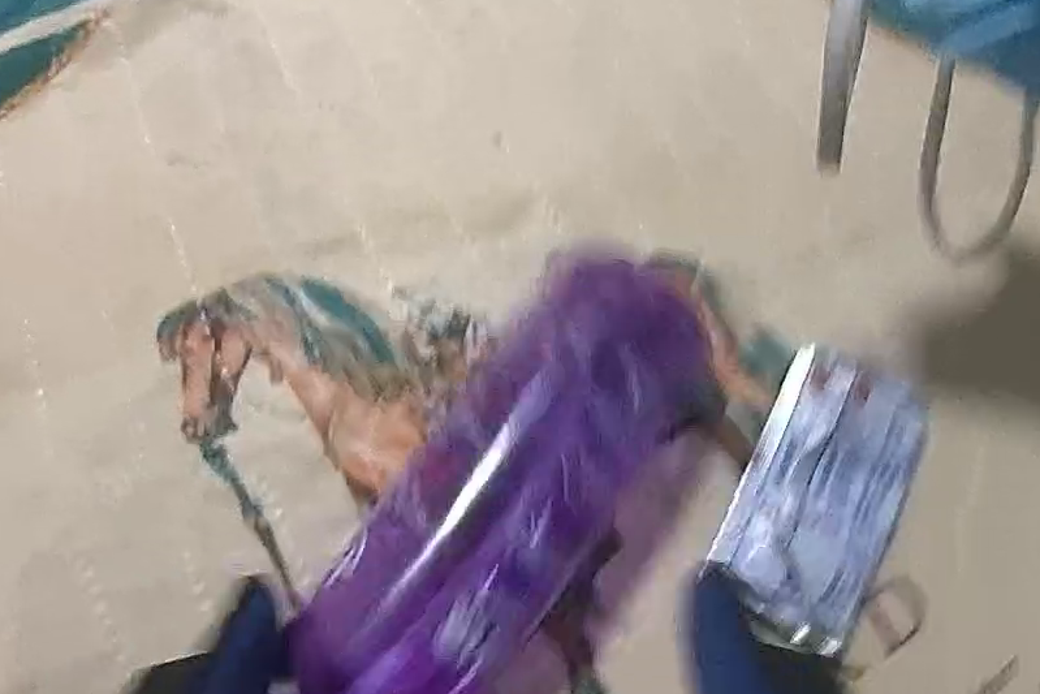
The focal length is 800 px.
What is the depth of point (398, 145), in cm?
17.3
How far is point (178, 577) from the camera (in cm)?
13.5
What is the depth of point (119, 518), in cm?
13.8
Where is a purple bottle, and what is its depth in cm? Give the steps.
Position in the image: (513, 488)
Endpoints: (418, 451), (584, 568)
Size in pixels = sqrt((584 - 418)**2 + (568 - 451)**2) = 203 px
Physical size ~ 3.1 cm
Depth = focal length * physical size / size in pixels = 800 * 3.1 / 203 = 12.2 cm
